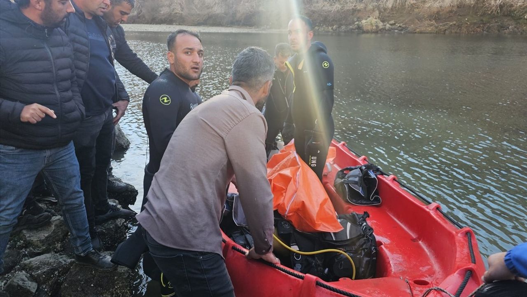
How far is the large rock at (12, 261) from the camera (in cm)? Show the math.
Opposite edges: (10, 248), (5, 274)
Physical span ≈ 25.5 cm
Span in pixels = √((10 − 5)² + (274 − 248)²) = 26 px
Focal length ≈ 340 px
Distance from the camera = focal length × physical span / span in pixels = 340 × 25.5 / 26 = 333.5 cm
